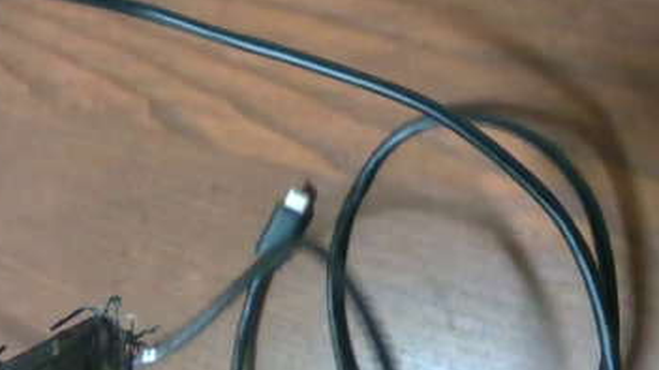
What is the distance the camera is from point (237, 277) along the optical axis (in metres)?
0.246

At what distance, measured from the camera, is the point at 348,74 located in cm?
23.1

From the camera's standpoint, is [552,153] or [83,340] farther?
[552,153]

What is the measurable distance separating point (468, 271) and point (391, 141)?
53 millimetres

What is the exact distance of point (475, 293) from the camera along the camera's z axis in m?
0.198

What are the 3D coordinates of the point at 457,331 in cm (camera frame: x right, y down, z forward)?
(4.3, 4.8, 20.0)

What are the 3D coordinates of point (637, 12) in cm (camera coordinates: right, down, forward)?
(9.9, -5.5, 18.1)

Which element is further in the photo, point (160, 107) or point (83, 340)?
point (160, 107)

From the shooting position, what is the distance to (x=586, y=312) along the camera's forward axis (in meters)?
0.180

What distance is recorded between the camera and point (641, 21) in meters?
0.180

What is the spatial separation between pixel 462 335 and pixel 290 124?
10.3 centimetres

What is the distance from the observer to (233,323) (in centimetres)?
24.4

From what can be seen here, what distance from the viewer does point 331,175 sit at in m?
0.230

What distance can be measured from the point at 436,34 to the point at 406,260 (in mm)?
81

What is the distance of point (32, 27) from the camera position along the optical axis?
32.5 cm

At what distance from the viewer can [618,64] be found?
0.599ft

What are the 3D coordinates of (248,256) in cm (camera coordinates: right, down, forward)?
(-3.0, 2.7, 24.4)

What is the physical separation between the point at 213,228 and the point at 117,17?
0.384 ft

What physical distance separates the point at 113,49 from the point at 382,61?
13.8 centimetres

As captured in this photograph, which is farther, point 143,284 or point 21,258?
point 21,258

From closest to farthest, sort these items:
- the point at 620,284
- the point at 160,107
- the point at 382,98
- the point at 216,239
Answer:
the point at 620,284, the point at 382,98, the point at 216,239, the point at 160,107

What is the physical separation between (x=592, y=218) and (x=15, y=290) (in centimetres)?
25.9

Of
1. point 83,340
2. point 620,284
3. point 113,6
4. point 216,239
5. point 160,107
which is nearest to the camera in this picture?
point 83,340
